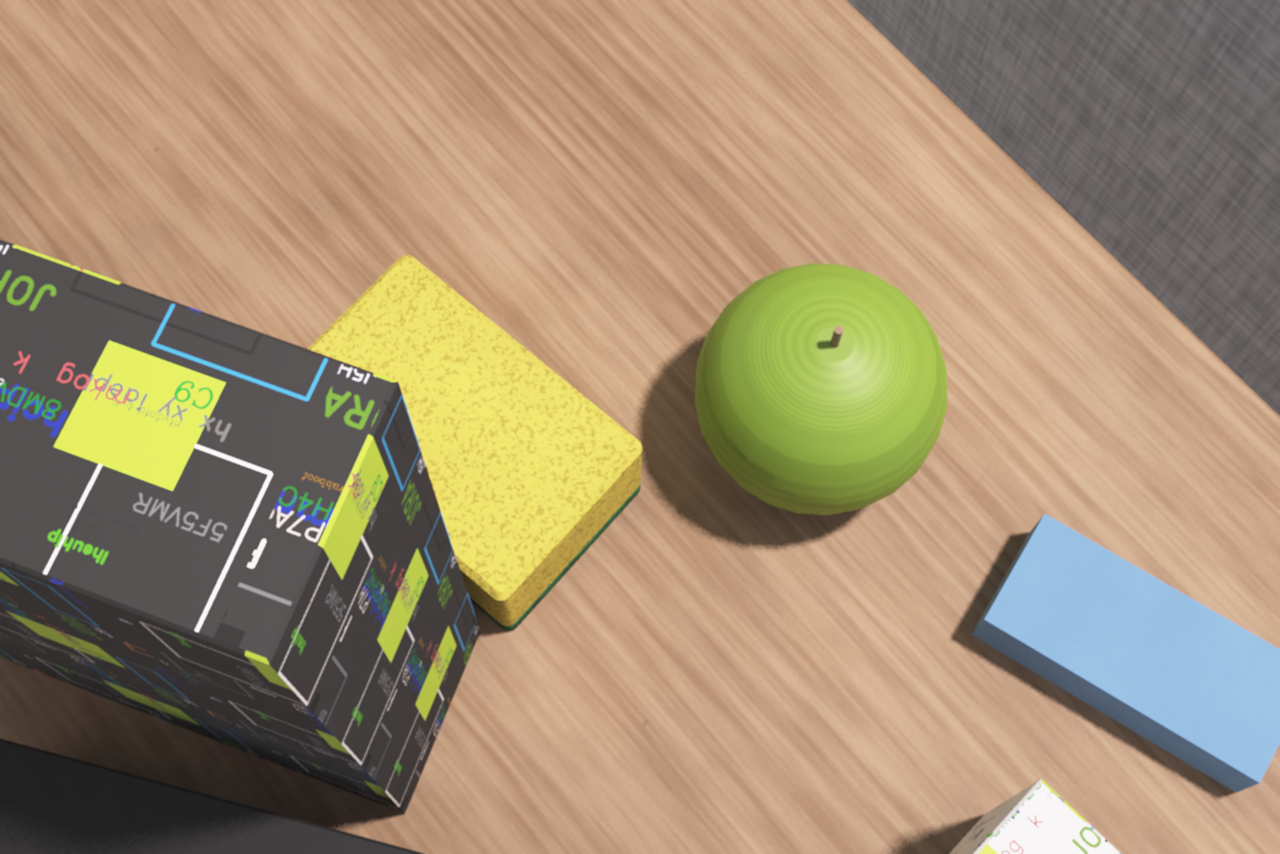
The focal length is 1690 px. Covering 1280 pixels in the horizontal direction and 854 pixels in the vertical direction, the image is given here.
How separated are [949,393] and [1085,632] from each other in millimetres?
91

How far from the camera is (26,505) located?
0.311 m

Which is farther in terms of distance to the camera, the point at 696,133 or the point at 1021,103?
the point at 1021,103

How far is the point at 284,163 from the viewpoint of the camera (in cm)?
57.0

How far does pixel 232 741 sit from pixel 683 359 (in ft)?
0.603

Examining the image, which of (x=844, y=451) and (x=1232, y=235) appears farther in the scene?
(x=1232, y=235)

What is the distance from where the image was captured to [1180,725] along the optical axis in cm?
48.9

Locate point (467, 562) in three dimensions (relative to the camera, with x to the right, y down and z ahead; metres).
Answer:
(-0.049, 0.039, 0.481)

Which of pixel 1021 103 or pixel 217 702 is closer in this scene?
pixel 217 702

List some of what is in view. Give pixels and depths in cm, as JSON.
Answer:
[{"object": "sponge", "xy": [492, 437], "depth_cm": 49.4}]

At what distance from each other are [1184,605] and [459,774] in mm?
221

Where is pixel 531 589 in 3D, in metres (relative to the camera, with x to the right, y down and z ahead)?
(-0.032, 0.048, 0.497)

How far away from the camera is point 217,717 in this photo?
0.432 meters

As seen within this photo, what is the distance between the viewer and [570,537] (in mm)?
493

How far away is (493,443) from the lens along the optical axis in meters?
0.493

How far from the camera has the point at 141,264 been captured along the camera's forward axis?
1.827 ft

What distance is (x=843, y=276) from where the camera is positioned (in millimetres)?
489

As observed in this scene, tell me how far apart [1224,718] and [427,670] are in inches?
9.07
